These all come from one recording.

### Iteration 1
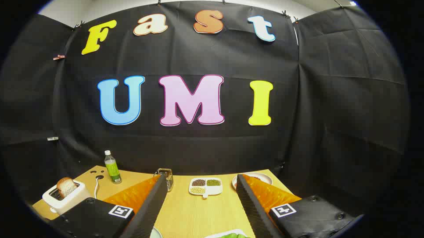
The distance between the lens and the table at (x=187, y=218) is 40.1 centimetres.
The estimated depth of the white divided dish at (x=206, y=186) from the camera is 60.5 centimetres.
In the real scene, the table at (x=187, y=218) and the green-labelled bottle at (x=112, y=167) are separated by 47.0 centimetres, point to point.
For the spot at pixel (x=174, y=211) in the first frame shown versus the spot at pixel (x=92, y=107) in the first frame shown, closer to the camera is the spot at pixel (x=174, y=211) in the first frame shown.

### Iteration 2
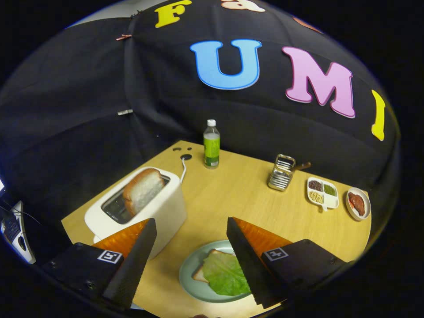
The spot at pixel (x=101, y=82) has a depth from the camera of 54.0 centimetres.
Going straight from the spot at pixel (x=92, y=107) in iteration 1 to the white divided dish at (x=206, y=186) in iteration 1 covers 89.4 centimetres.
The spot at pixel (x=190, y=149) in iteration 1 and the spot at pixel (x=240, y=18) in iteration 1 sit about 107.0 centimetres from each other.
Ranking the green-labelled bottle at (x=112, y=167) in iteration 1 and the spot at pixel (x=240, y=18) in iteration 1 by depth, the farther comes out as the spot at pixel (x=240, y=18) in iteration 1.
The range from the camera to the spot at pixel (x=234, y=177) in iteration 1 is 69.2 centimetres.
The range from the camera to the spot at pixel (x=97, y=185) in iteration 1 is 49.2 centimetres.
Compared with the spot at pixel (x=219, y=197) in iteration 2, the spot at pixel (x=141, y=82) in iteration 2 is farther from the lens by 26.4 centimetres.
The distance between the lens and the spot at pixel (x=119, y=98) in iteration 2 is 69.9 centimetres.
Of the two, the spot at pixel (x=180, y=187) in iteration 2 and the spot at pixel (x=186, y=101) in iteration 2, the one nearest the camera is the spot at pixel (x=180, y=187) in iteration 2.
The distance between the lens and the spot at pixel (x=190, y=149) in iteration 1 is 80.6 centimetres.
